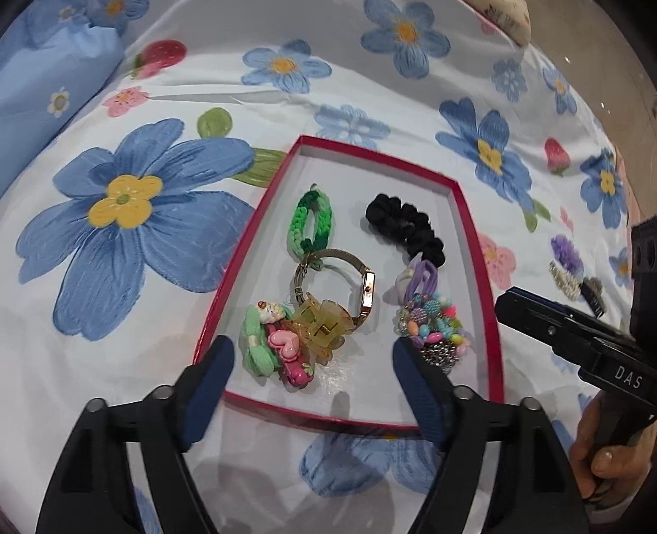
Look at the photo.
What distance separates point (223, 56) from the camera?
30.5 cm.
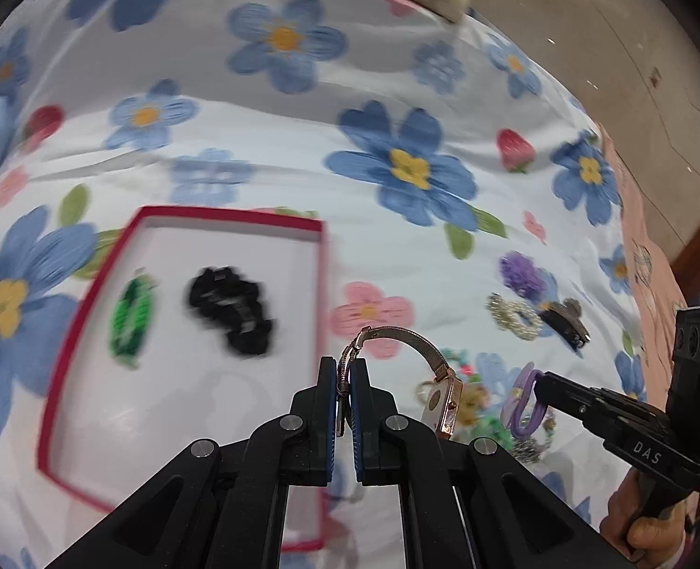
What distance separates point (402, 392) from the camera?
22.5 cm.
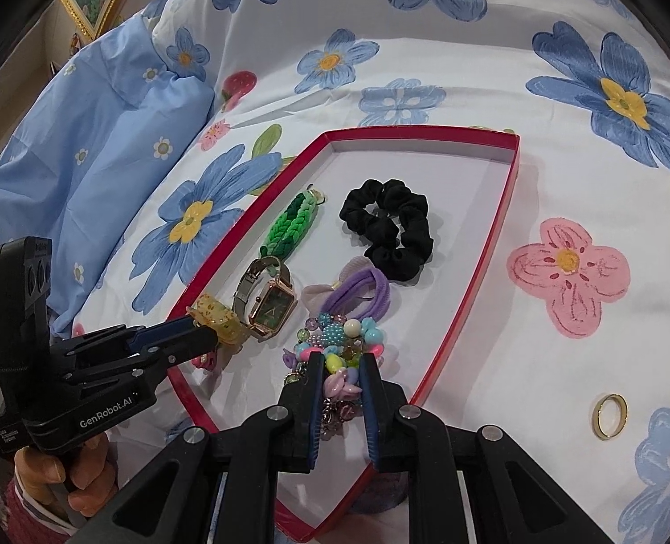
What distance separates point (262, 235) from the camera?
24.8 cm.
